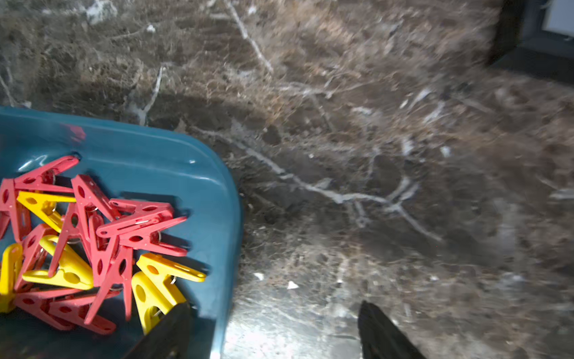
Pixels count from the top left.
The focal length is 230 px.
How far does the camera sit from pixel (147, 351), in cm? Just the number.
6
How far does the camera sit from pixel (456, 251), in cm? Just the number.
19
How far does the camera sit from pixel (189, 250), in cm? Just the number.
19
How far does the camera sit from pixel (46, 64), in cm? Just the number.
21
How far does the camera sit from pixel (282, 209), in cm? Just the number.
19
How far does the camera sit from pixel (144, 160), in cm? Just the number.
20
